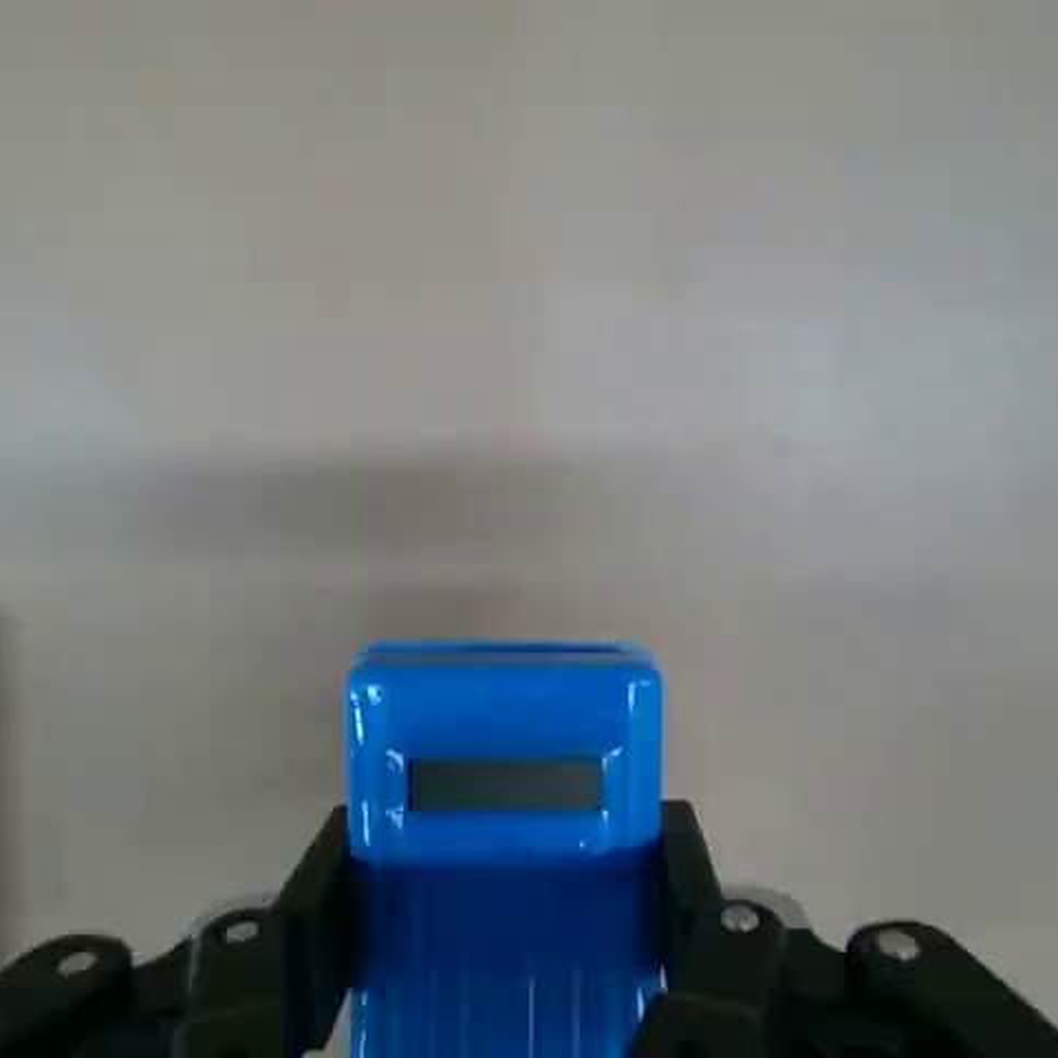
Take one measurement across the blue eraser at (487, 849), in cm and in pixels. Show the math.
True size ≈ 4.8 cm
Endpoints: (351, 849), (657, 849)
Apparent size = 657 − 351 = 306 px
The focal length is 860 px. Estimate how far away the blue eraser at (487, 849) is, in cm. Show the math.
Depth = focal length × true size ÷ apparent size = 860 × 4.8 ÷ 306 = 13.5 cm
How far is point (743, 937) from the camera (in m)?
0.102
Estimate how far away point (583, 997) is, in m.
0.136
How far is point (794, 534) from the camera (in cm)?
28.3
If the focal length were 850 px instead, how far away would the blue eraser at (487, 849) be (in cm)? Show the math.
Depth = focal length × true size ÷ apparent size = 850 × 4.8 ÷ 306 = 13.3 cm
